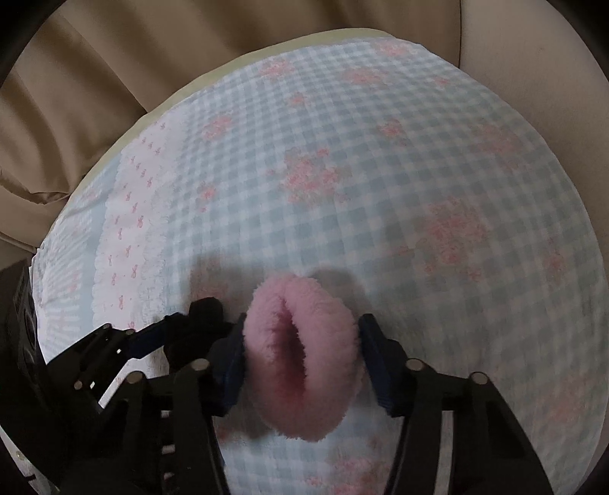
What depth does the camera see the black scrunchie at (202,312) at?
14 cm
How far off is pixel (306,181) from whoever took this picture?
17 cm
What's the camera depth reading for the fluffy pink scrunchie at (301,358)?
10 cm
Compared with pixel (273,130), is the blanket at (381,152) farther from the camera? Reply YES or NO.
NO
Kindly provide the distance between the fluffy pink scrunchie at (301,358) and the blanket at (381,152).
15 cm
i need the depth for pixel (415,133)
16 cm
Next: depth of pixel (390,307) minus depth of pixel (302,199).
-4 cm
